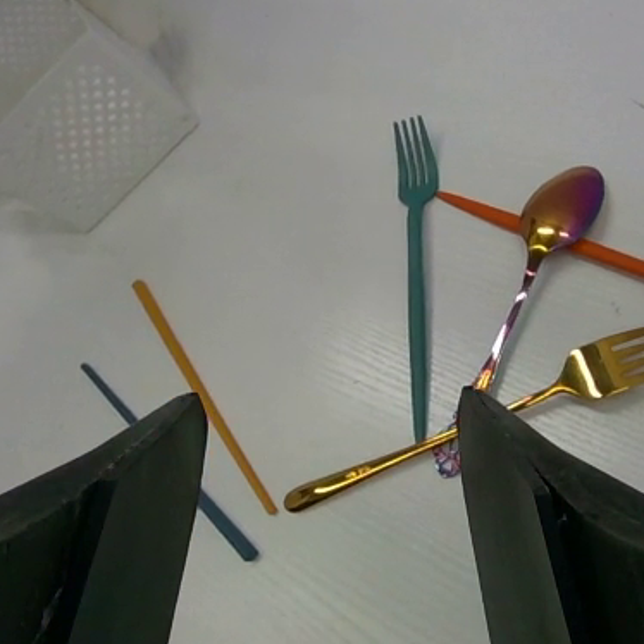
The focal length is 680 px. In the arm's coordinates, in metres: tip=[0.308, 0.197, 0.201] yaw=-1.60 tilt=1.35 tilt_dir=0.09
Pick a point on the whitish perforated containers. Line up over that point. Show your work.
Whitish perforated containers: pixel (42, 88)
Where the gripper would land: (530, 519)
Offset right in the picture ≈ -0.229 m
Offset up in the picture ≈ 0.246 m
Picture right, in the arm's axes = (cos(yaw), sin(yaw)) = (cos(-1.60), sin(-1.60)) = (-0.029, -1.000)
Picture up, in the arm's axes = (-sin(yaw), cos(yaw)) = (1.000, -0.029)
Move = offset right × picture right + offset up × picture up = -0.229 × (-0.029, -1.000) + 0.246 × (1.000, -0.029) = (0.253, 0.222) m
Target = tip + move = (0.308, 0.197) + (0.253, 0.222) = (0.561, 0.419) m
Distance to move = √(0.253² + 0.222²) = 0.337 m
Already lined up (within 0.02 m)? 0.337 ≥ 0.02, so no
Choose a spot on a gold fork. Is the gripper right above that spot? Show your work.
Gold fork: pixel (565, 384)
Where the gripper would land: (530, 519)
Offset right in the picture ≈ 0.025 m
Offset up in the picture ≈ 0.052 m
Picture right, in the arm's axes = (cos(yaw), sin(yaw)) = (cos(-1.60), sin(-1.60)) = (-0.029, -1.000)
Picture up, in the arm's axes = (-sin(yaw), cos(yaw)) = (1.000, -0.029)
Move = offset right × picture right + offset up × picture up = 0.025 × (-0.029, -1.000) + 0.052 × (1.000, -0.029) = (0.051, -0.027) m
Target = tip + move = (0.308, 0.197) + (0.051, -0.027) = (0.359, 0.170) m
Distance to move = √(0.051² + (-0.027)²) = 0.058 m
Lined up (within 0.02 m)? 0.058 ≥ 0.02, so no
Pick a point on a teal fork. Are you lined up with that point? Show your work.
Teal fork: pixel (412, 279)
Where the gripper would land: (530, 519)
Offset right in the picture ≈ -0.044 m
Offset up in the picture ≈ 0.122 m
Picture right, in the arm's axes = (cos(yaw), sin(yaw)) = (cos(-1.60), sin(-1.60)) = (-0.029, -1.000)
Picture up, in the arm's axes = (-sin(yaw), cos(yaw)) = (1.000, -0.029)
Move = offset right × picture right + offset up × picture up = -0.044 × (-0.029, -1.000) + 0.122 × (1.000, -0.029) = (0.123, 0.040) m
Target = tip + move = (0.308, 0.197) + (0.123, 0.040) = (0.431, 0.237) m
Distance to move = √(0.123² + 0.040²) = 0.129 m
Lined up (within 0.02 m)? 0.129 ≥ 0.02, so no
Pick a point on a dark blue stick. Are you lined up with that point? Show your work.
Dark blue stick: pixel (229, 531)
Where the gripper would land: (530, 519)
Offset right in the picture ≈ -0.156 m
Offset up in the picture ≈ 0.006 m
Picture right, in the arm's axes = (cos(yaw), sin(yaw)) = (cos(-1.60), sin(-1.60)) = (-0.029, -1.000)
Picture up, in the arm's axes = (-sin(yaw), cos(yaw)) = (1.000, -0.029)
Move = offset right × picture right + offset up × picture up = -0.156 × (-0.029, -1.000) + 0.006 × (1.000, -0.029) = (0.011, 0.156) m
Target = tip + move = (0.308, 0.197) + (0.011, 0.156) = (0.319, 0.353) m
Distance to move = √(0.011² + 0.156²) = 0.156 m
Lined up (within 0.02 m)? 0.156 ≥ 0.02, so no
